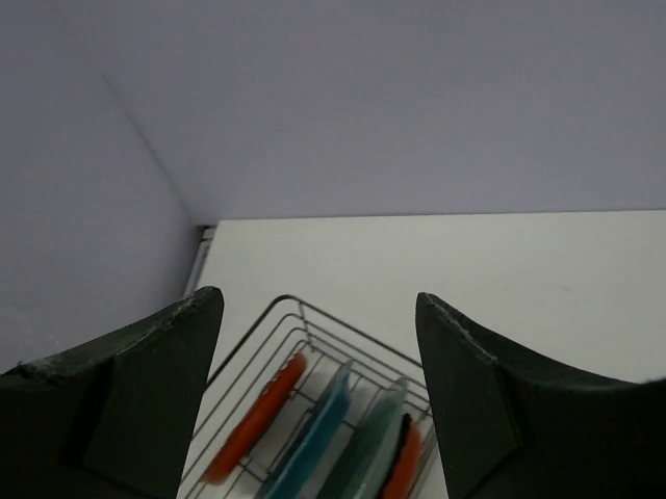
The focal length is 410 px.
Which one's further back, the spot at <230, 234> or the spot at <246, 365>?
For the spot at <230, 234> versus the spot at <246, 365>, the deeper object is the spot at <230, 234>.
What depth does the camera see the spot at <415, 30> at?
The range from the camera to the spot at <415, 30> is 17.9 in.
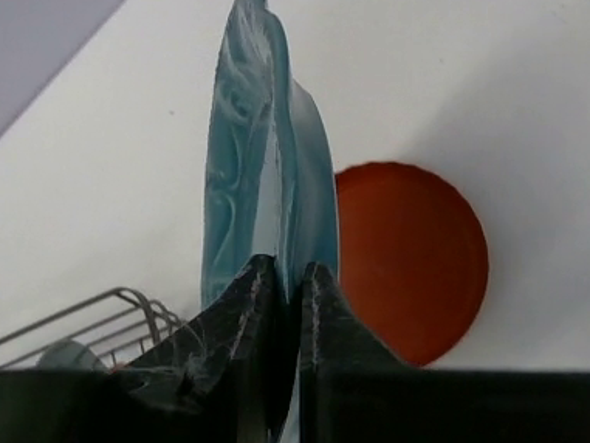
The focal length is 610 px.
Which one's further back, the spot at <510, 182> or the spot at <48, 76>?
For the spot at <510, 182> versus the spot at <48, 76>, the deeper object is the spot at <48, 76>.
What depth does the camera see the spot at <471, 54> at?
The range from the camera to the spot at <471, 54> is 20.2 in.
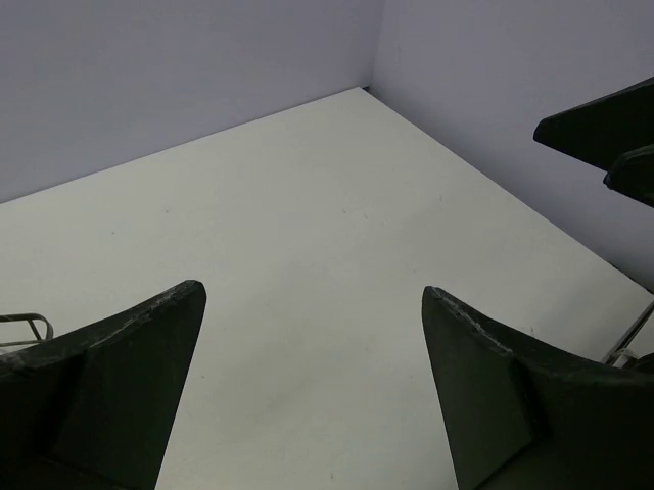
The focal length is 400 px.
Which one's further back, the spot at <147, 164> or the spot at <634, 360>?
For the spot at <147, 164> versus the spot at <634, 360>, the deeper object is the spot at <147, 164>.
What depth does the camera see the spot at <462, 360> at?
The range from the camera to the spot at <462, 360> is 4.1 in.
